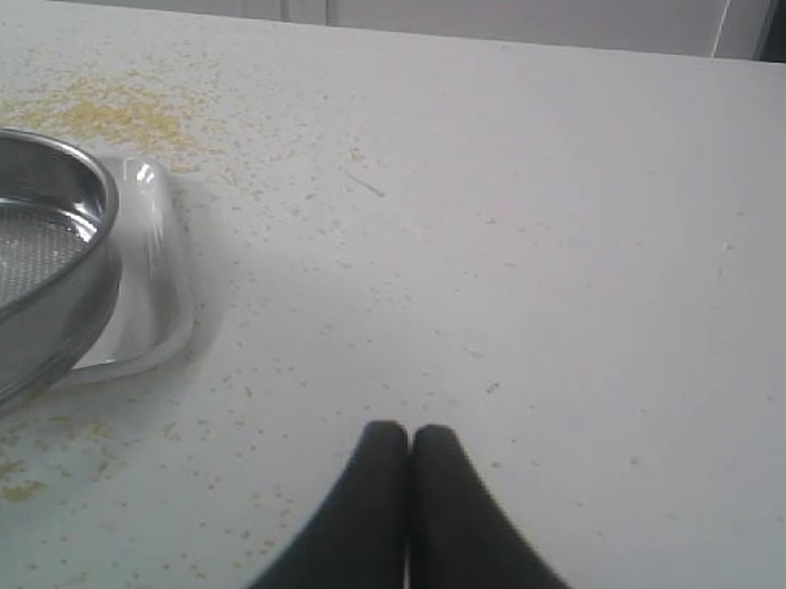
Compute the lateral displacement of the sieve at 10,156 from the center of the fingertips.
19.7 centimeters to the left

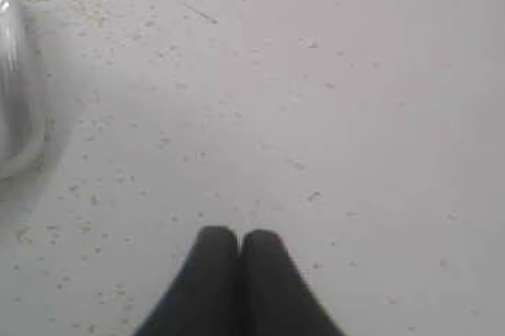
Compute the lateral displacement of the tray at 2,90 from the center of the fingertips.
13.2 centimeters to the left

